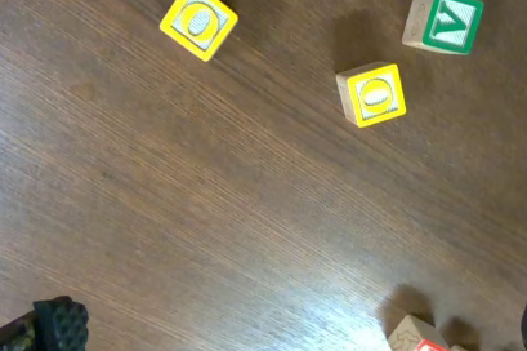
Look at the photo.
Depth estimate for the yellow-faced cube @ (197, 22), please. I need it in mm. Tell me briefly. -> About 219 mm from the camera.
The yellow-faced cube @ (197, 22): left or right of the hand? Tell me briefly. -> It's left for the yellow-faced cube @ (197, 22).
up or down in the cam view to aim at the yellow-faced cube @ (197, 22)
Tell me briefly. -> Camera frame says up.
